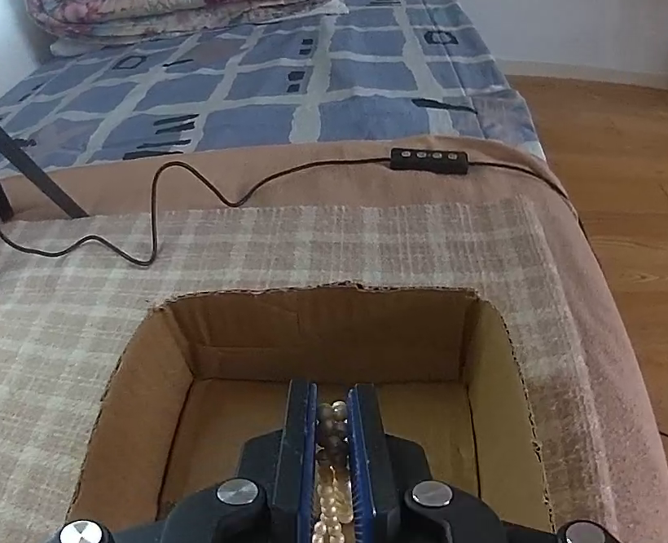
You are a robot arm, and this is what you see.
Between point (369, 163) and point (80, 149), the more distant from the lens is point (80, 149).
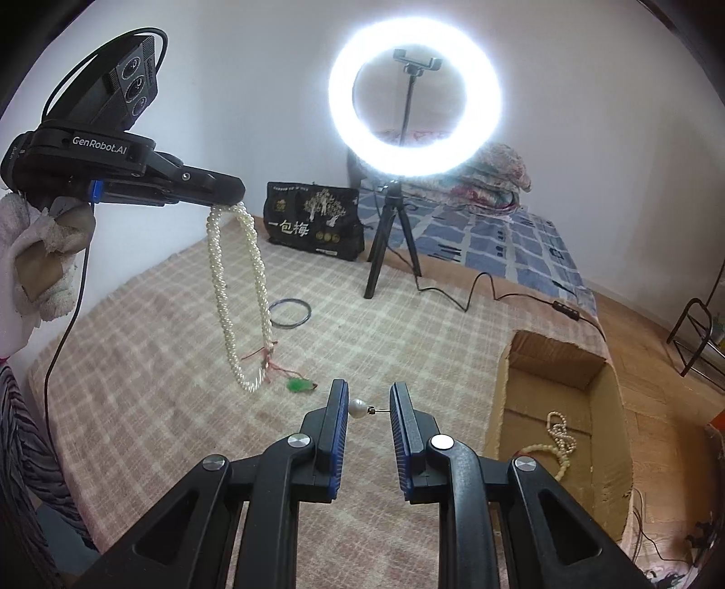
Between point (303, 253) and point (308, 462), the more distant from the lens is point (303, 253).
